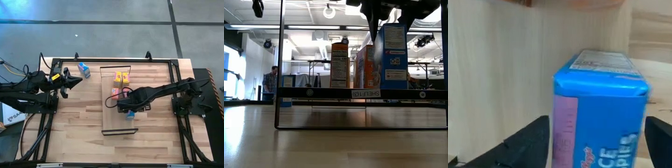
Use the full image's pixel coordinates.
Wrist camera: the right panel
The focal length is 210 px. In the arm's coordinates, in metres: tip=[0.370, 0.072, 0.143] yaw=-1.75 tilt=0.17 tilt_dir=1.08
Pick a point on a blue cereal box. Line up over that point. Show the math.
Blue cereal box: pixel (600, 141)
Where the gripper would land: (601, 125)
Offset right in the picture ≈ 0.000 m
Offset up in the picture ≈ -0.002 m
Picture right, in the arm's axes = (cos(yaw), sin(yaw)) = (cos(-1.75), sin(-1.75)) = (-0.178, -0.984)
Picture up, in the arm's axes = (-sin(yaw), cos(yaw)) = (0.984, -0.178)
Move = offset right * picture right + offset up * picture up = 0.000 * (-0.178, -0.984) + (-0.002) * (0.984, -0.178) = (-0.002, 0.000) m
Target = tip + move = (0.370, 0.072) + (-0.002, 0.000) = (0.368, 0.072) m
Distance to move = sqrt((-0.002)^2 + 0.000^2) = 0.002 m
Lined up to begin with (within 0.02 m)? 0.002 < 0.02, so yes
